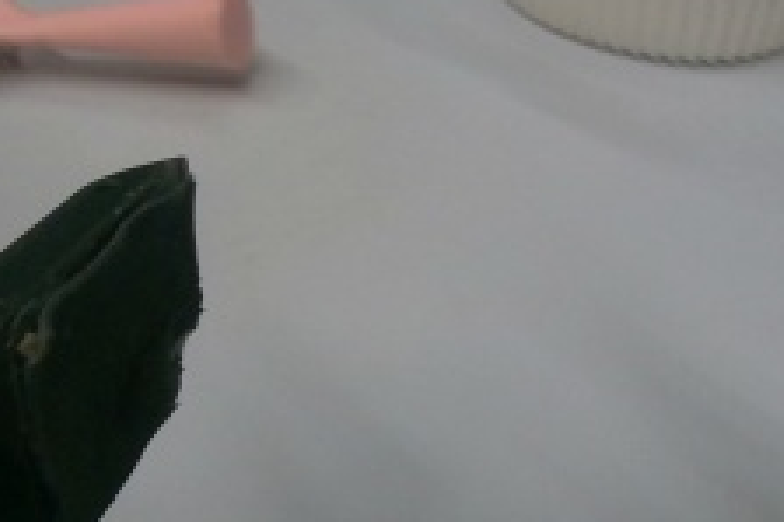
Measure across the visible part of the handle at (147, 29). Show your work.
Real span ≈ 9.8 cm
Endpoints: (5, 29), (253, 29)
Span in the image = 253 - 5 = 248 px
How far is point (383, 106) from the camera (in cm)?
28.0
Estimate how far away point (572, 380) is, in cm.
18.2
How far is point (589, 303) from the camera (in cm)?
20.2
